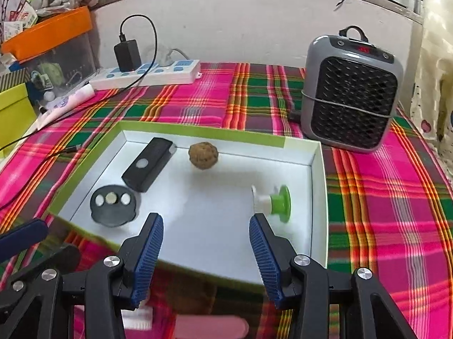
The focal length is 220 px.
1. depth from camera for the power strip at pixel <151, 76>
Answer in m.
Roughly 0.400 m.
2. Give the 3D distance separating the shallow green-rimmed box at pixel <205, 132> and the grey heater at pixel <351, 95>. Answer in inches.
About 6.4 in apart.
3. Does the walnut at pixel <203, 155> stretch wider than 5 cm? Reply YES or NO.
NO
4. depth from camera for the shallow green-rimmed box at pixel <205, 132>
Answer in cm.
Close to 23.4 cm.
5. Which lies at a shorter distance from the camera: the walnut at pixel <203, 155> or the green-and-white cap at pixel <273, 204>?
The green-and-white cap is the nearer one.
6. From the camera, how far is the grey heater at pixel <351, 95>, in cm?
Its depth is about 18.4 cm.
